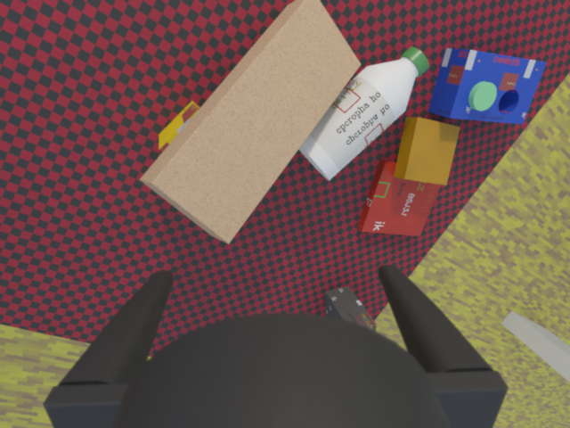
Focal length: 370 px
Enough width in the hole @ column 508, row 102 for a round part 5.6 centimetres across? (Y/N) N
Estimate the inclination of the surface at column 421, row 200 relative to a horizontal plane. 0°
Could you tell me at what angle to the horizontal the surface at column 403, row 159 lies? 89°
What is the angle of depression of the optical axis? 59°
